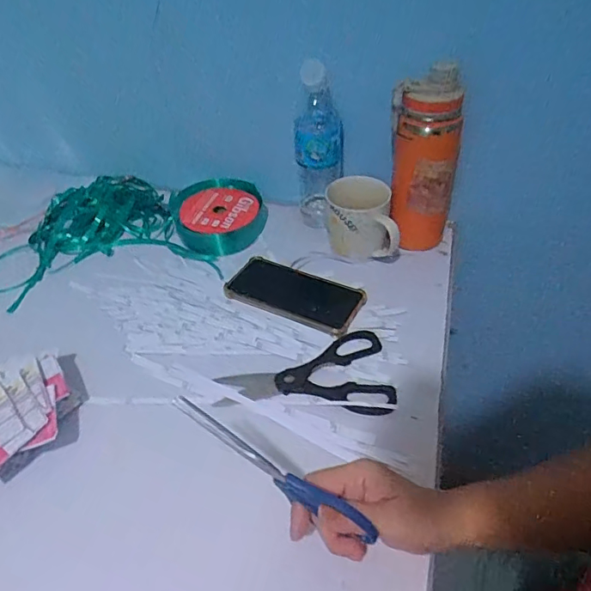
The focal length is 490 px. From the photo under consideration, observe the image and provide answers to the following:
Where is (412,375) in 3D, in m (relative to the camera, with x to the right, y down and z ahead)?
(0.126, 0.087, 0.530)

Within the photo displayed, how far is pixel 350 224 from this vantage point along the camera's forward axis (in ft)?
2.064

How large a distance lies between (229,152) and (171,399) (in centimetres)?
38.6

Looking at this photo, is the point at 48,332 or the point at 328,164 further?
the point at 328,164

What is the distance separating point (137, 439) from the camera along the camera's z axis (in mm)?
490

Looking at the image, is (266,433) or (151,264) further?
(151,264)

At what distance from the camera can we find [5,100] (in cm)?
79.3

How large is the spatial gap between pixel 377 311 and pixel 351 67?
0.928 ft

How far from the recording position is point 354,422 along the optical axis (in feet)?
1.615

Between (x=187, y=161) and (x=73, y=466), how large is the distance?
0.489 meters

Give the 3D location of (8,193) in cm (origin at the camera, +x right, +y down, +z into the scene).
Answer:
(-48.0, -17.0, 82.1)

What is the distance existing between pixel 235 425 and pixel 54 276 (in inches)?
14.25

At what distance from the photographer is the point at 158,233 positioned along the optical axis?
0.727 m

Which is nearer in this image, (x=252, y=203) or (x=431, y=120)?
(x=431, y=120)

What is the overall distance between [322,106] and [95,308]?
15.57 inches

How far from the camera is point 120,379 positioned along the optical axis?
546 millimetres

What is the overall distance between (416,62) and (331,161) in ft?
0.550

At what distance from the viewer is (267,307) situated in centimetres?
60.5

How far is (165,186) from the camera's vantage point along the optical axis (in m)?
0.837

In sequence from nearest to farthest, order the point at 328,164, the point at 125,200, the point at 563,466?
the point at 563,466 < the point at 328,164 < the point at 125,200

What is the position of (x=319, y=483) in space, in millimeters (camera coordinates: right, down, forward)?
(18, 143, 375)

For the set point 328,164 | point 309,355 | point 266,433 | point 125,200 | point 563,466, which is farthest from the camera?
point 125,200

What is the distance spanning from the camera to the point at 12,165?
2.838 feet
